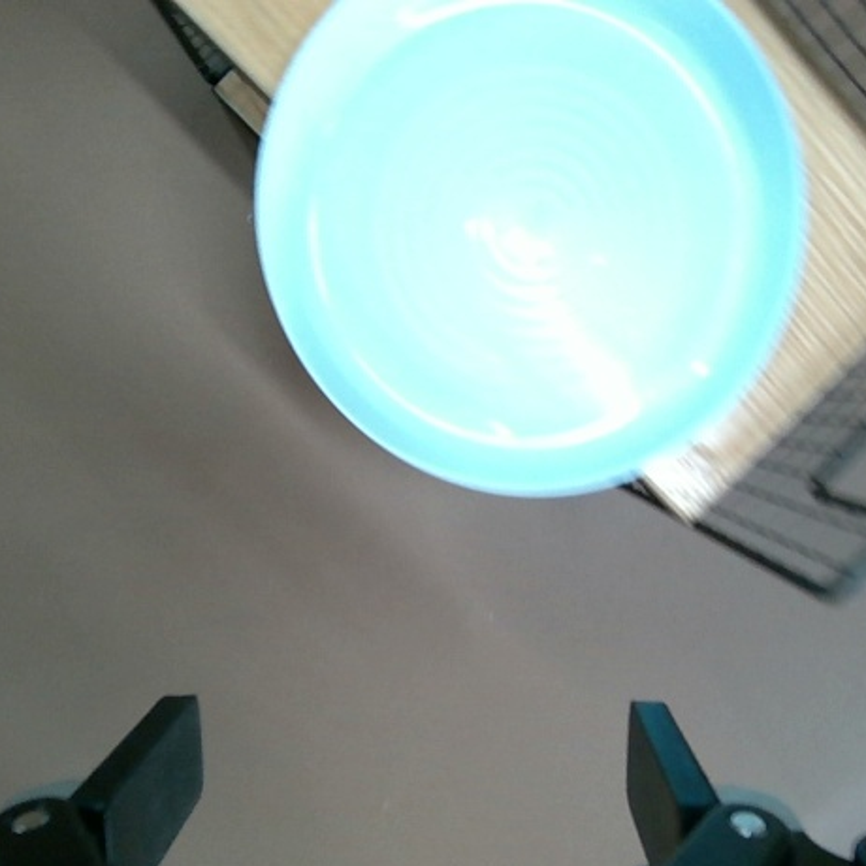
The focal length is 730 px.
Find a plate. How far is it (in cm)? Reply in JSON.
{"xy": [529, 206], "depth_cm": 26.1}
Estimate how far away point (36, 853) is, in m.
0.099
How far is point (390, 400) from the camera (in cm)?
25.9
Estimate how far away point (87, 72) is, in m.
0.389
